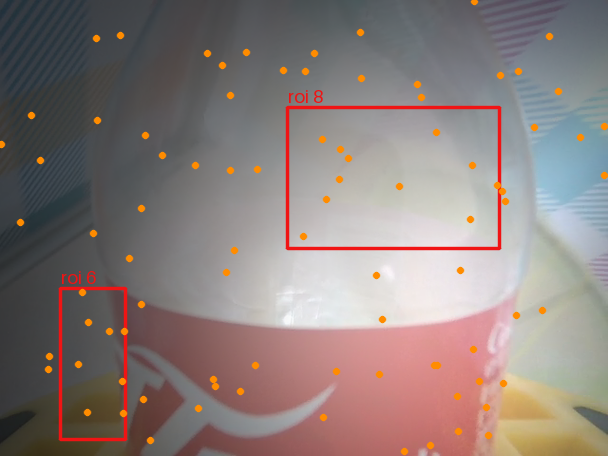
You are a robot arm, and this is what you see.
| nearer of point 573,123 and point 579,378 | Point 579,378. |
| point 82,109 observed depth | 0.41 m. |
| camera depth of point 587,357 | 0.31 m. |
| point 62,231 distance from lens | 0.46 m. |
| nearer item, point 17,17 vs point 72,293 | Point 17,17. |
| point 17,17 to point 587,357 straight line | 0.53 m. |
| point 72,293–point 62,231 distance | 0.10 m. |
